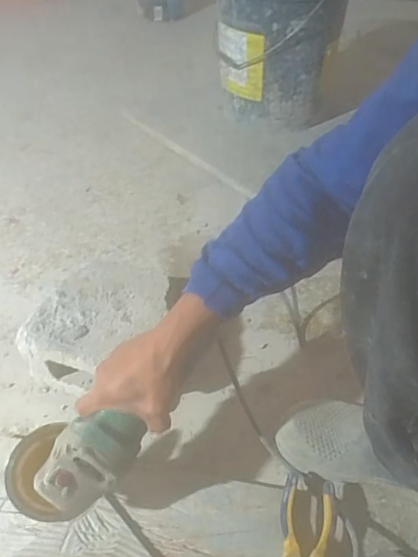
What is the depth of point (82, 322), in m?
0.643
